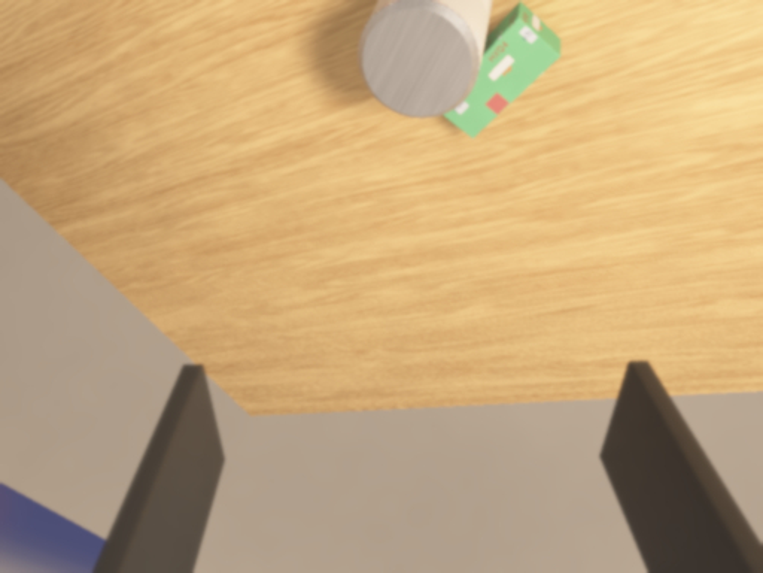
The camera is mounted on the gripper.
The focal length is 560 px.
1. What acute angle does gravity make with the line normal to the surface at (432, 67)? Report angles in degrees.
0
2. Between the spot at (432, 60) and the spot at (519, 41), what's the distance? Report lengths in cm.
10
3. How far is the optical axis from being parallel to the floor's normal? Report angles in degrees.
49
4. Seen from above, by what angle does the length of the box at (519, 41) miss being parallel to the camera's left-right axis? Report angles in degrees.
55
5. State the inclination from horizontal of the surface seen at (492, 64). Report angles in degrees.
0
